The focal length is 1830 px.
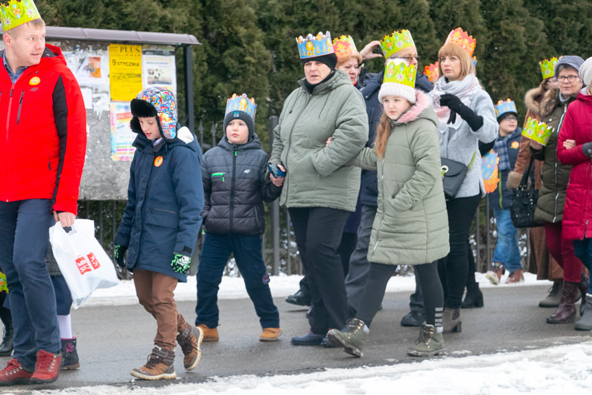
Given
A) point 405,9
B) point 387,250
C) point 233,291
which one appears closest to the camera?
point 387,250

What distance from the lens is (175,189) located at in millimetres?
10344

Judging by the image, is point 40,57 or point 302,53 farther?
point 302,53

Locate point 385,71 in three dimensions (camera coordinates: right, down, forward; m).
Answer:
(0.60, -0.85, 12.35)

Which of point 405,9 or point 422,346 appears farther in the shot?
point 405,9

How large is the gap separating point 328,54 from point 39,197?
3036 mm

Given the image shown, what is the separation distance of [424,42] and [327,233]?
950 cm

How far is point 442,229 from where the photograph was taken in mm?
11586

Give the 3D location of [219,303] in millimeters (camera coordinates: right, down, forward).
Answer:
(-681, 936, 16250)

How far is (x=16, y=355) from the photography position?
9.93m

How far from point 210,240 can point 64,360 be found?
238 cm

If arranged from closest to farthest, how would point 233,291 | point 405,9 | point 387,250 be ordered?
point 387,250, point 233,291, point 405,9

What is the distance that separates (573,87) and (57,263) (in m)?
5.88

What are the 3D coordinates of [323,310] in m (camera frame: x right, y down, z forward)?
(0.18, 0.75, 12.22)

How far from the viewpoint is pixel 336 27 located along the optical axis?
20.2 meters

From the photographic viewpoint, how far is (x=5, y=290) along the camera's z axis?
11180mm

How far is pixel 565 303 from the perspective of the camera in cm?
1417

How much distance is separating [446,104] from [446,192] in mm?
618

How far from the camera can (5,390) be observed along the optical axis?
937cm

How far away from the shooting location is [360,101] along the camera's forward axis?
39.3 feet

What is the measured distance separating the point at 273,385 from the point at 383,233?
203 cm

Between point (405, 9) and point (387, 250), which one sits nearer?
point (387, 250)

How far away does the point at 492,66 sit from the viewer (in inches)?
883
